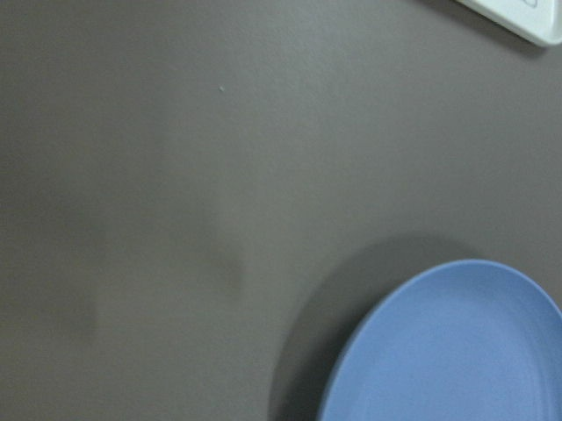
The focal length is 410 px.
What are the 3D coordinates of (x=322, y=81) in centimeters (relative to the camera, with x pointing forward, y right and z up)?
(25.1, 2.5, 8.1)

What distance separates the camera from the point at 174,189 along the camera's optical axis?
0.213 meters

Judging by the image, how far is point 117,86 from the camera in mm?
206

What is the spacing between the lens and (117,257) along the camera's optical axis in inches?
7.90

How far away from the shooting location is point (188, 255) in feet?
0.700

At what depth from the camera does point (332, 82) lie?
254mm

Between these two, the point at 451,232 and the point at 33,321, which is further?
the point at 451,232

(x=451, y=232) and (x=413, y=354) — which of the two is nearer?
(x=413, y=354)

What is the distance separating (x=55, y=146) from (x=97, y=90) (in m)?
0.034

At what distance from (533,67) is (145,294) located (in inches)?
13.28

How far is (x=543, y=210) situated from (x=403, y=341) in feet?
0.549

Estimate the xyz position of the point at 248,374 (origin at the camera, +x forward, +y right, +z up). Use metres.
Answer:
(0.222, -0.018, -0.088)

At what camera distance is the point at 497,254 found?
30.0cm

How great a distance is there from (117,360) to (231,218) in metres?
0.090

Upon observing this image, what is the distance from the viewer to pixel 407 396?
0.259 metres

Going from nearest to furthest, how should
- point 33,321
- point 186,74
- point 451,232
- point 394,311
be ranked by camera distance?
point 33,321
point 186,74
point 394,311
point 451,232

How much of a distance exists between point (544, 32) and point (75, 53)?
34.7 cm

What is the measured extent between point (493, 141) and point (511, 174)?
3.0 centimetres

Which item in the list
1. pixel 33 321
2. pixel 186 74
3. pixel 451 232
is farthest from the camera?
pixel 451 232

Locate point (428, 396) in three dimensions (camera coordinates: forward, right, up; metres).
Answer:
(0.265, 0.095, -0.120)

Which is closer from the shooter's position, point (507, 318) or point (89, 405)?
point (89, 405)

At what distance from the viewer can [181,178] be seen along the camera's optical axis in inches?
8.44

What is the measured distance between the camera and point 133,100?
20.8cm
